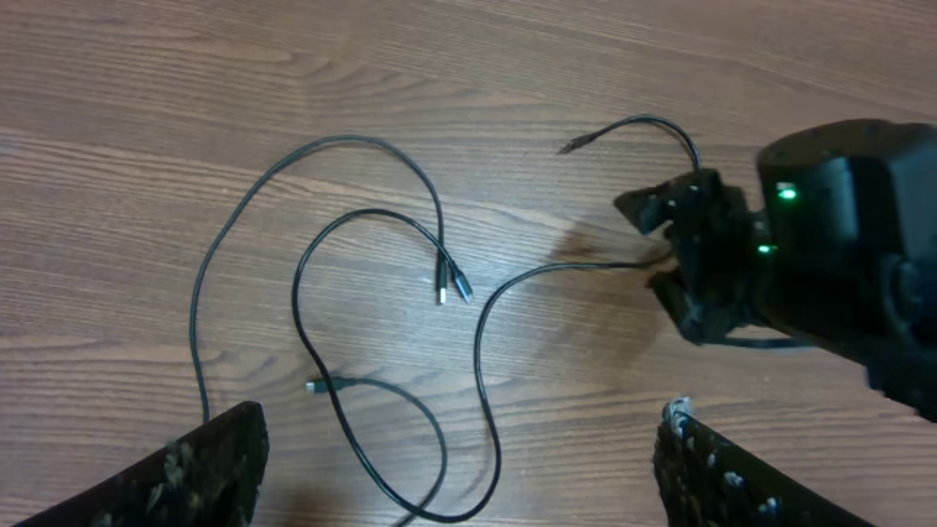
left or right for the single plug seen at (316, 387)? Left.
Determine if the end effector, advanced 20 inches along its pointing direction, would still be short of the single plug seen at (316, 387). No.
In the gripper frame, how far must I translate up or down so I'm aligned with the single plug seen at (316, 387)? Down 7.8 inches.
